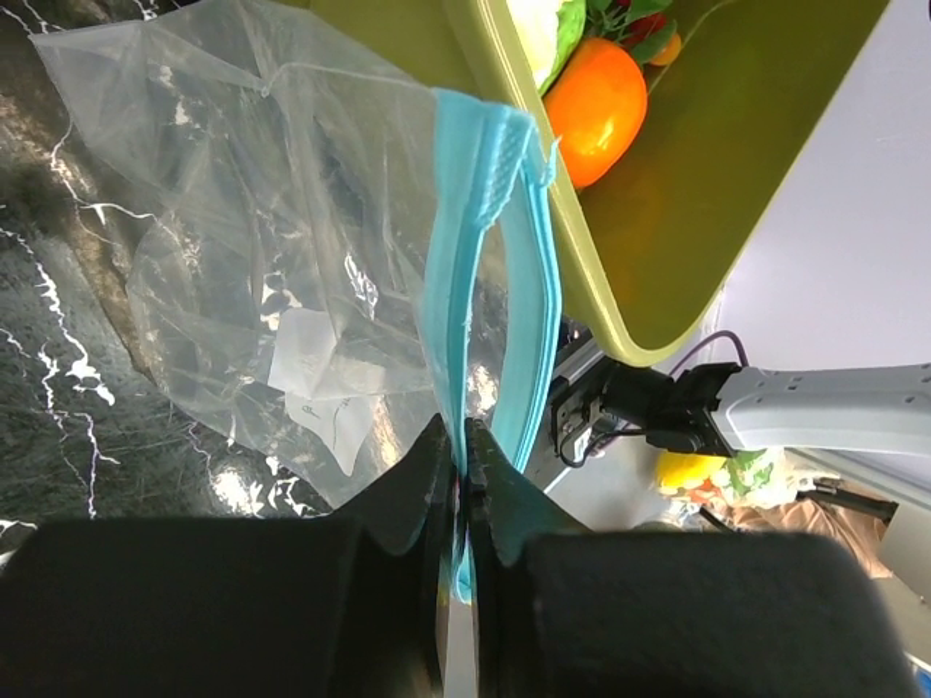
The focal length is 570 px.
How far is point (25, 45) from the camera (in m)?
0.195
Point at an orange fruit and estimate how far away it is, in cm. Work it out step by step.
Pixel: (597, 102)
Endpoints: (552, 87), (632, 139)
Size in the image = √((632 − 552)² + (139 − 87)²) = 95 px
True size ≈ 5.4 cm
Depth = focal length × true size / size in the image = 570 × 5.4 / 95 = 32.4 cm
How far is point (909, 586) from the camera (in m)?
1.053
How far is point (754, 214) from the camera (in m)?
0.289
